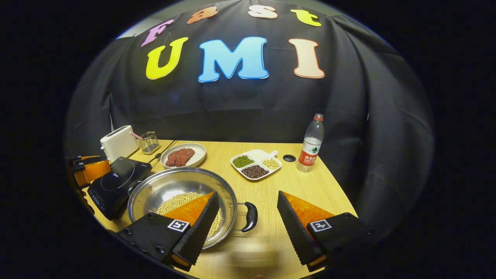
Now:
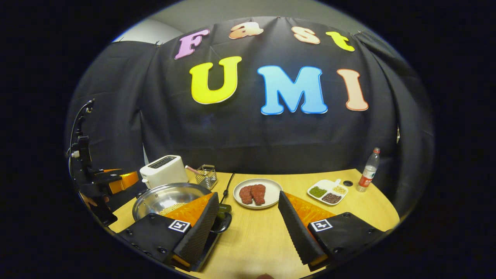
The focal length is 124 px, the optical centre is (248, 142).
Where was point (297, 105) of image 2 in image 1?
[233, 72]
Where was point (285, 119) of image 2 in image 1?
[222, 86]
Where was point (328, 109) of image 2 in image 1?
[270, 75]
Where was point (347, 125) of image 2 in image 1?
[293, 92]
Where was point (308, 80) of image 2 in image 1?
[249, 48]
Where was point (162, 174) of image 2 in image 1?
[114, 141]
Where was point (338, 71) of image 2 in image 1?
[289, 40]
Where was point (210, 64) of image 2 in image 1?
[163, 46]
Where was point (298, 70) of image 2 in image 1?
[239, 41]
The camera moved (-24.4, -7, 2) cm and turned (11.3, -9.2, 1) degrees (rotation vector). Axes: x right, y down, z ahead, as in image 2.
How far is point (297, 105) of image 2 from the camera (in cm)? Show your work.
In image 1: (233, 72)
Lens distortion: too large to triangulate
Depth ≈ 58.9 cm
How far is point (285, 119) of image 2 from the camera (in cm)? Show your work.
In image 1: (222, 86)
Lens distortion: too large to triangulate
Depth ≈ 62.3 cm
